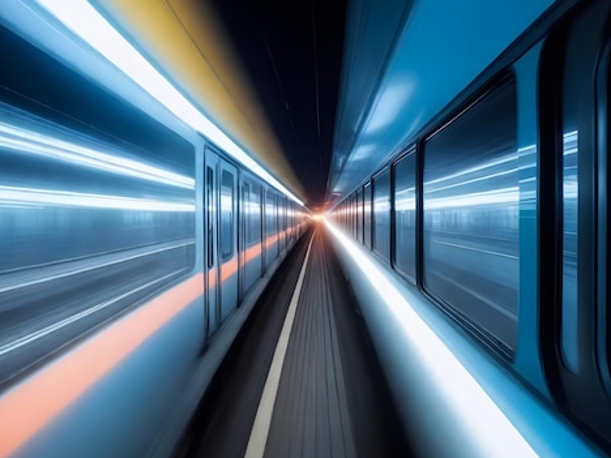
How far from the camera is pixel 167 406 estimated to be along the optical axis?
179cm

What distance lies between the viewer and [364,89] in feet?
7.43

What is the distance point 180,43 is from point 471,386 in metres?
2.38

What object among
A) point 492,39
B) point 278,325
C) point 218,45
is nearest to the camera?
point 492,39

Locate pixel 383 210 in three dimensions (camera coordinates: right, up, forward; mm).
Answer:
(978, 236, 3682)

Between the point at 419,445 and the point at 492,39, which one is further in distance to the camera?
the point at 419,445

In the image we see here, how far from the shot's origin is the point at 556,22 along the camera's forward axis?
767 mm

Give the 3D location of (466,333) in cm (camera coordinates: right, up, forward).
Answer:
(73, -48, 134)

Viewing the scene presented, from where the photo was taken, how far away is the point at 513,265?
3.89ft

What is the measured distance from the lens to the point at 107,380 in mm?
1217

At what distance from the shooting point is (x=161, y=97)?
175cm

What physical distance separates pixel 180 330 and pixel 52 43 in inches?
67.7

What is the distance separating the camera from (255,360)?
106 inches

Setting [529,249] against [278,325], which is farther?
[278,325]

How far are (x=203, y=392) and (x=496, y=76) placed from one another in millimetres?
2494

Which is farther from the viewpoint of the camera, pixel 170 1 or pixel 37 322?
pixel 170 1

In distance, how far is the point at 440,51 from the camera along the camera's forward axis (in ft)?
4.61

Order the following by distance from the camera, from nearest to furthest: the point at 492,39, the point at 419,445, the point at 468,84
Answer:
the point at 492,39
the point at 468,84
the point at 419,445

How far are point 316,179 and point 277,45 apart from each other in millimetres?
6548

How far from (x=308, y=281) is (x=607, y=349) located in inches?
215

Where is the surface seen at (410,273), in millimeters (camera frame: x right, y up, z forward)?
(921, -389, 2566)

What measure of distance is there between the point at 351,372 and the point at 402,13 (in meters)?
2.53

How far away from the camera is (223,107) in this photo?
2720mm
